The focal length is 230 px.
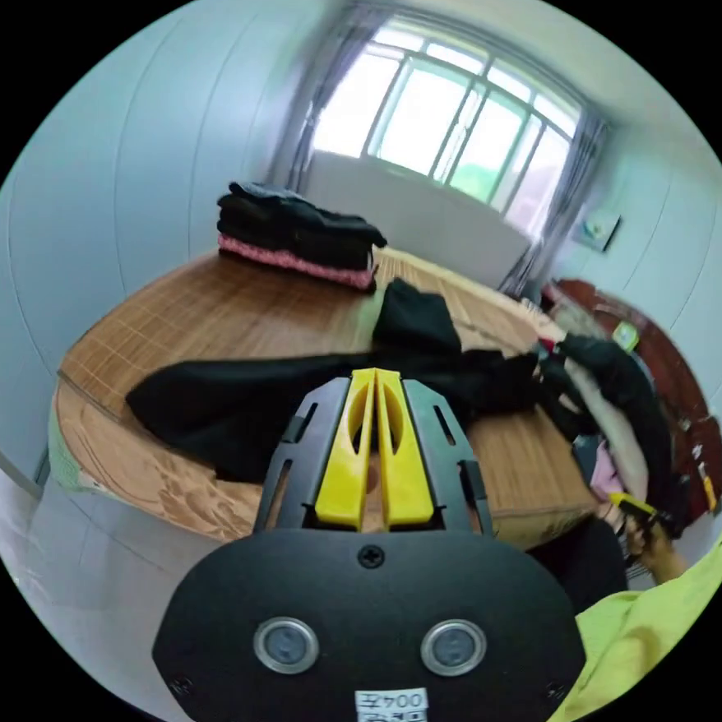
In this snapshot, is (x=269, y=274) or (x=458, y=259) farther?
(x=458, y=259)

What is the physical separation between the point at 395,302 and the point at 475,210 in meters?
1.99

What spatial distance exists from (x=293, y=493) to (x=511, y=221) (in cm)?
287.6

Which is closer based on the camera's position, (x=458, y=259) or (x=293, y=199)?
(x=293, y=199)

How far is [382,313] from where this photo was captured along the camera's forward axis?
603 millimetres

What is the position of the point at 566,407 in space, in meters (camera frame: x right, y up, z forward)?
(0.778, -0.162, 0.651)

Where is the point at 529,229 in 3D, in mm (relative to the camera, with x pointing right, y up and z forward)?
(1818, 1472, 1896)

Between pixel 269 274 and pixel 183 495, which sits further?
pixel 269 274

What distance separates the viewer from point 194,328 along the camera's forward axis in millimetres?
426

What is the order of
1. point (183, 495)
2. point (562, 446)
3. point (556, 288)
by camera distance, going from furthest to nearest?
point (556, 288) → point (562, 446) → point (183, 495)

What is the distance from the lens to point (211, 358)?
388 millimetres

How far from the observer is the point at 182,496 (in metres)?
0.24

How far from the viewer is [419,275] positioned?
4.045 ft

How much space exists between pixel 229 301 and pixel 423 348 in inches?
20.33

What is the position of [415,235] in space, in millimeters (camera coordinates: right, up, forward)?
(522, 1231, 2053)

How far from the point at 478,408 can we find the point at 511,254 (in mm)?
2384

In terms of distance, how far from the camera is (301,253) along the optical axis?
2.259 feet

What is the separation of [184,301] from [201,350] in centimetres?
19.2

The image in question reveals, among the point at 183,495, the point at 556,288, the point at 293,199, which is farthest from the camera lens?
the point at 556,288

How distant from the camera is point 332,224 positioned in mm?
651

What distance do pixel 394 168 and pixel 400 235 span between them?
666 mm

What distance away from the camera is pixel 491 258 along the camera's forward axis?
2.08m

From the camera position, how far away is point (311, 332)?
1.779 ft
